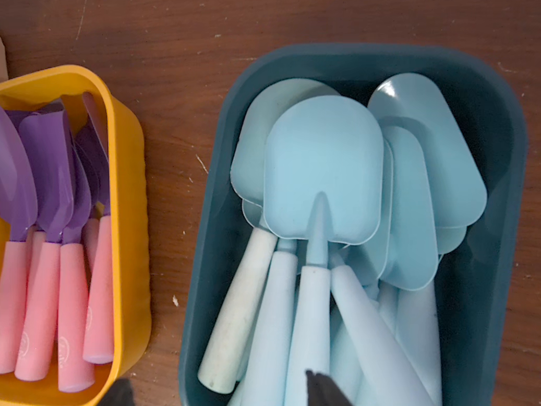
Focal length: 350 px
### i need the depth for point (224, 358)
Around 235 millimetres.

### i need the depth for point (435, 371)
Around 232 millimetres.

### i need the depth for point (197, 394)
Around 231 millimetres.

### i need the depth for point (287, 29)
Around 311 millimetres.

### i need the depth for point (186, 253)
Around 297 millimetres.

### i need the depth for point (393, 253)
Around 240 millimetres.

